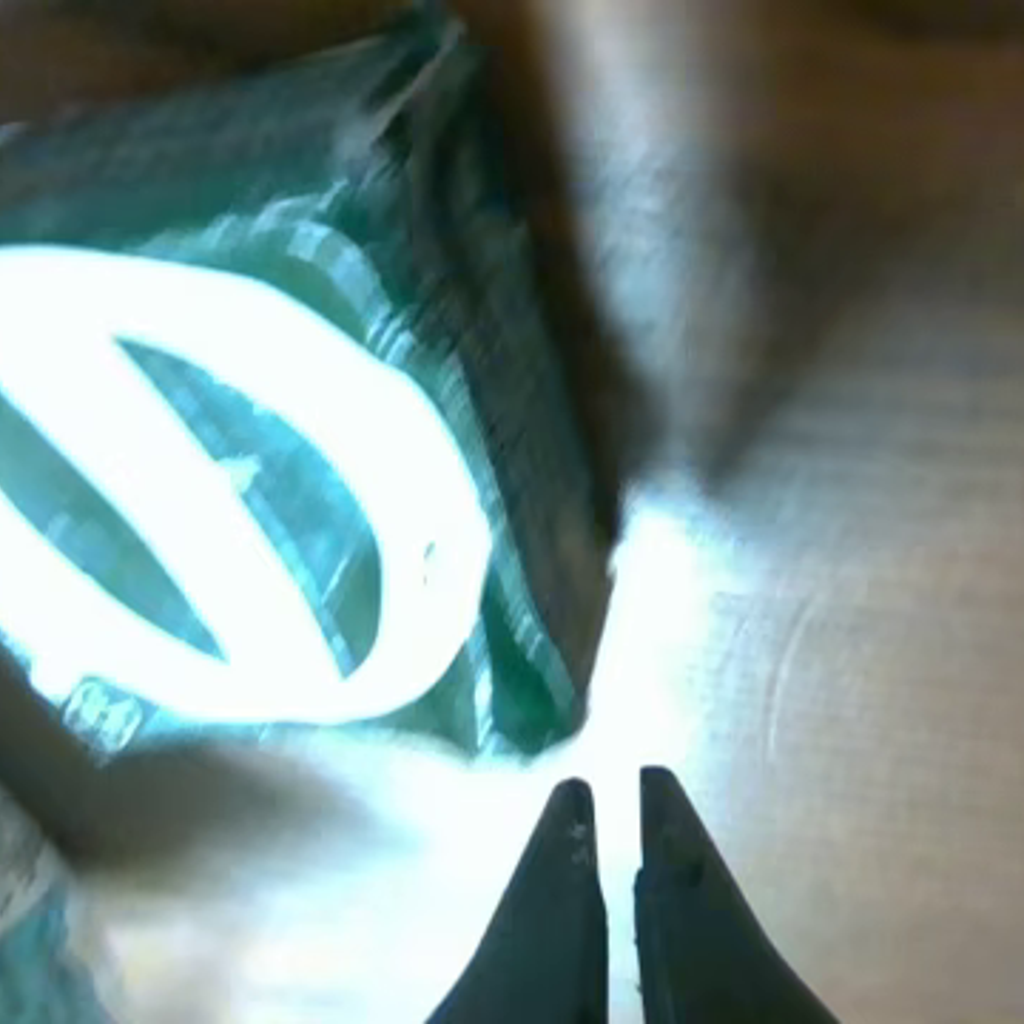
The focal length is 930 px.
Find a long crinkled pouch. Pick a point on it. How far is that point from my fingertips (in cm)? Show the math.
Where the fingertips would meet: pixel (584, 847), depth ≈ 9.5 cm
Long crinkled pouch: pixel (143, 342), depth ≈ 6.6 cm
Forward = object depth - fingertip depth = 6.6 - 9.5 = -2.9 cm
Right of the fingertips ≈ -3.1 cm
Down from the fingertips ≈ -4.7 cm
Total distance = √(forward² + right² + down²) = √((-2.9)² + (-3.1)² + (-4.7)²) = 6.3 cm
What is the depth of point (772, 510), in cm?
10.5
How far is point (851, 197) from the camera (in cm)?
8.0
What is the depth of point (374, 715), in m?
0.089
